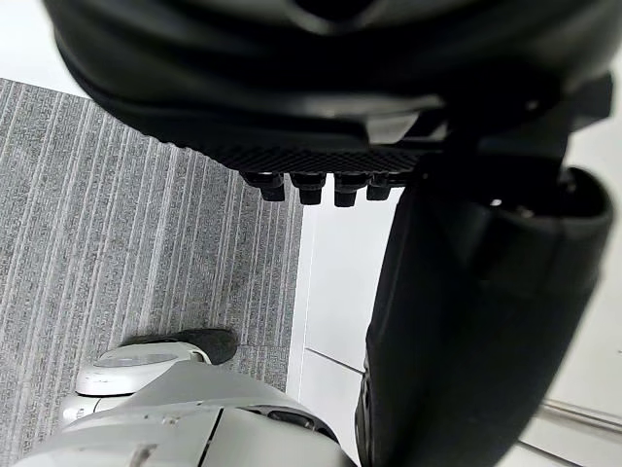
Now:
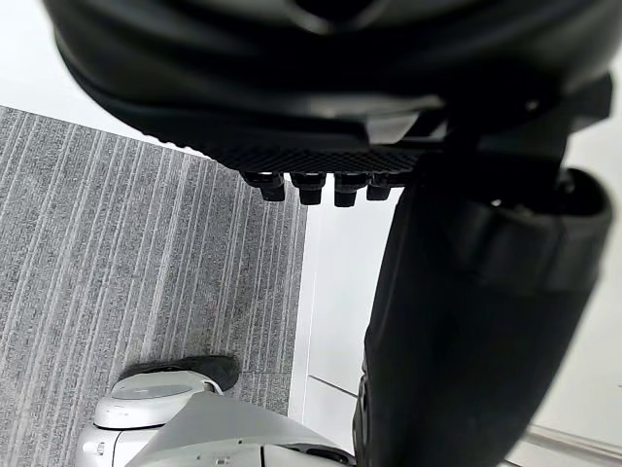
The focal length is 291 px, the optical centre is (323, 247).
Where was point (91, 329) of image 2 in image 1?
[88, 302]
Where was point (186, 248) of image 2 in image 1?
[180, 221]
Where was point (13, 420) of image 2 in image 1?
[15, 390]
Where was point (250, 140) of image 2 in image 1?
on the gripper
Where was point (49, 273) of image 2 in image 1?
[43, 247]
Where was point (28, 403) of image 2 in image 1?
[29, 374]
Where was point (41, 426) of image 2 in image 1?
[42, 396]
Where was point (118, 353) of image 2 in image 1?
[115, 326]
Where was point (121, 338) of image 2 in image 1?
[119, 311]
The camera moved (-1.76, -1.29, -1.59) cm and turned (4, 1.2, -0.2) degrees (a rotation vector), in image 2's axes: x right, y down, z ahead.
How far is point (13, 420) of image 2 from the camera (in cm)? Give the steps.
Match in image 1: (15, 390)
Lens distortion: too large to triangulate
Depth ≈ 45.5 cm
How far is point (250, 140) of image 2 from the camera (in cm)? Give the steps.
Match in image 1: it moves with the camera, so can't triangulate
Depth ≈ 6.1 cm
